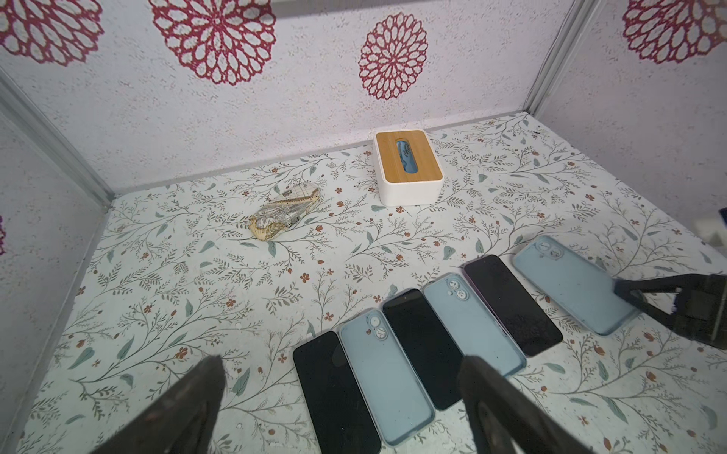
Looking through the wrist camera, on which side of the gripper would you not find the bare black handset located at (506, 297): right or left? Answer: left
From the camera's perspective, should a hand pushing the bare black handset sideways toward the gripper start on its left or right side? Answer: right
